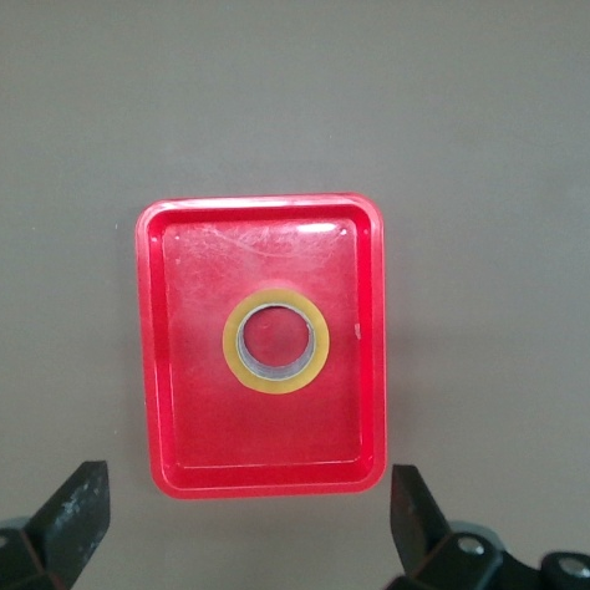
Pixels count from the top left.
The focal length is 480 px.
Question: Is the tape at (288, 379) on the gripper's right or left side?
Answer: right

Question: Advance the TCP 8 inches along its approach direction: would it remain short of the tape at (288, 379)?
Answer: yes

